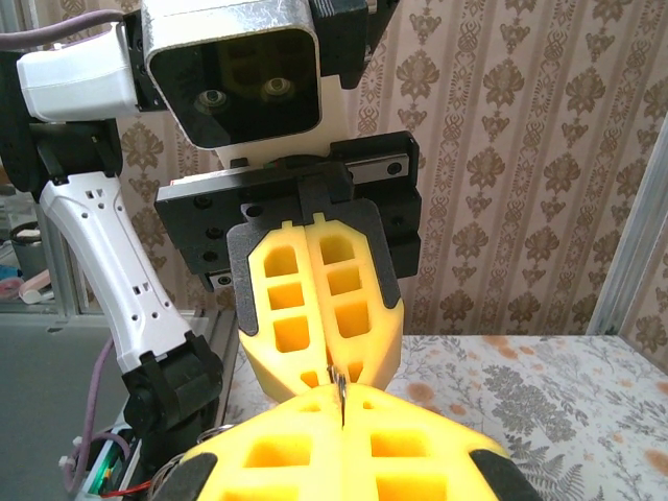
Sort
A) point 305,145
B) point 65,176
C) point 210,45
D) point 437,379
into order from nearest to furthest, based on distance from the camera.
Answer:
1. point 210,45
2. point 305,145
3. point 65,176
4. point 437,379

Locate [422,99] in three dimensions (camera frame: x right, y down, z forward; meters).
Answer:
(0.134, -0.237, 0.641)

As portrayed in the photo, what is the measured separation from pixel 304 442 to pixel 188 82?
8.9 cm

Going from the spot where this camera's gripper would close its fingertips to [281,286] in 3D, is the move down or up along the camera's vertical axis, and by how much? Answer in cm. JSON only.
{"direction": "up", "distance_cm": 2.4}

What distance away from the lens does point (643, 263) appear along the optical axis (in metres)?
0.760

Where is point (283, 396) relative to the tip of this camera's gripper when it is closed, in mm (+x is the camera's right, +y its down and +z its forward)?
(-17, 8, 27)

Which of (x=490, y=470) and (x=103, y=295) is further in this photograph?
(x=103, y=295)

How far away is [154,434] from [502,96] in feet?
2.188

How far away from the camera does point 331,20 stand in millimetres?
103

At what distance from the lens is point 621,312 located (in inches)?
31.67

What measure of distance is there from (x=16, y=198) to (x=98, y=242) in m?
0.584

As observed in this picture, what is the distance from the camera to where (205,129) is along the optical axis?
0.119 meters

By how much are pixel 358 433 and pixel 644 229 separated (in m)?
0.880

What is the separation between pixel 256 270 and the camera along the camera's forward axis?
0.131 m

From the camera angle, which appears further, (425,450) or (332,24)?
(332,24)

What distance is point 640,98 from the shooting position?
2.195ft

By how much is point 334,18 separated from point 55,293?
2.478 feet

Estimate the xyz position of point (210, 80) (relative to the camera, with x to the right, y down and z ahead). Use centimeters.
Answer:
(-3.3, -4.4, 10.5)

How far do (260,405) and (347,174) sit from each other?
0.471 m

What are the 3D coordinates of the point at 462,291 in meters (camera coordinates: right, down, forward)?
(0.243, 0.080, 0.787)

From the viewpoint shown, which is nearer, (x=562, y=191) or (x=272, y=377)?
(x=272, y=377)

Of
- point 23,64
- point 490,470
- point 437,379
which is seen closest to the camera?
point 490,470

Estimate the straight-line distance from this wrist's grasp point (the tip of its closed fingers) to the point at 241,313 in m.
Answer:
0.047

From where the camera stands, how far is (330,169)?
0.498 ft

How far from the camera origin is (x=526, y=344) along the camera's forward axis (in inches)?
28.34

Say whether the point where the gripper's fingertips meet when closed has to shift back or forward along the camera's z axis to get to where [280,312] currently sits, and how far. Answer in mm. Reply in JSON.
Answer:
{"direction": "forward", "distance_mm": 31}

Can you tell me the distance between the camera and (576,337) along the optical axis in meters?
0.754
